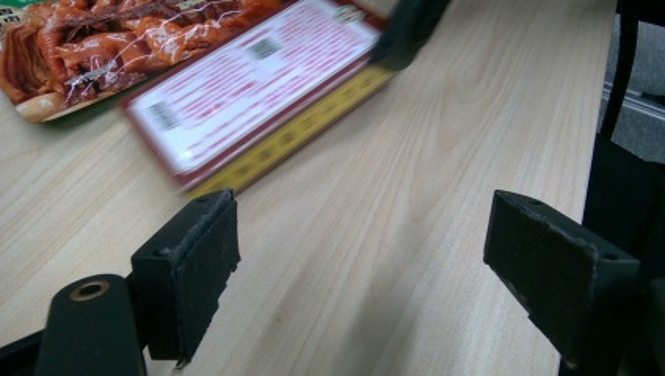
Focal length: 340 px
How much distance separates the camera from the box at (259, 85) in centimeters? Roughly is fine.
Answer:
15 centimeters
How much distance separates the camera from pixel (538, 171) in centimeters? Roughly is fine.
Answer:
17 centimeters
Can you tell me whether pixel (468, 58) or pixel (468, 340) is closer to the camera?
Answer:
Pixel (468, 340)
How far back from the lens is pixel (406, 141) in centimeters? Roughly is fine.
Answer:
17 centimeters
Report the depth value at pixel (290, 165). [centimeters] Roughly is fine.
Answer:
16 centimeters
